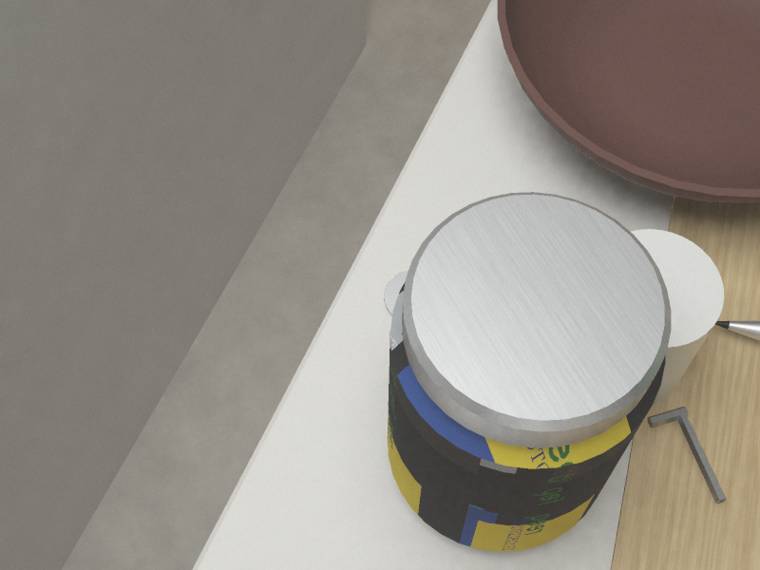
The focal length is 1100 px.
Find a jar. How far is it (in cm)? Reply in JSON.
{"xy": [521, 367], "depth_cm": 25.7}
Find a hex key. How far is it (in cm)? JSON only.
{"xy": [693, 446], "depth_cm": 35.3}
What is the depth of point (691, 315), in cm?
32.4
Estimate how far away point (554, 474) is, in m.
0.27
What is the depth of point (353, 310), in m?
0.38
